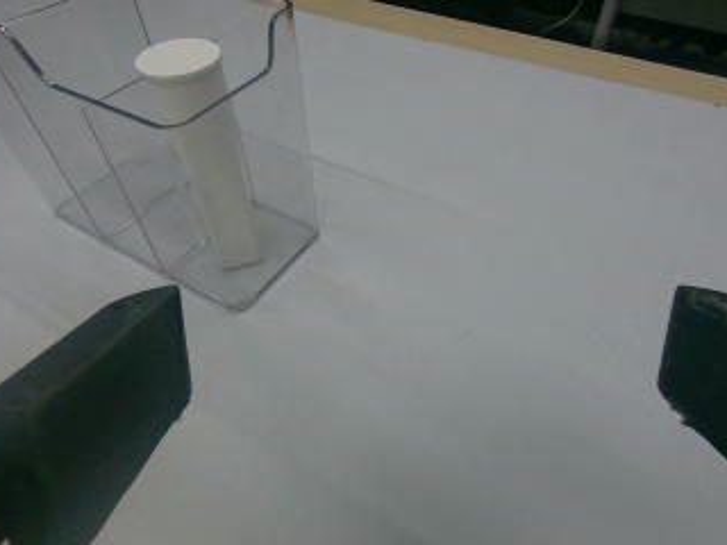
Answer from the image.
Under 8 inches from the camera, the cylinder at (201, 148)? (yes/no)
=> yes
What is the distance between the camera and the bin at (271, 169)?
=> 178 millimetres
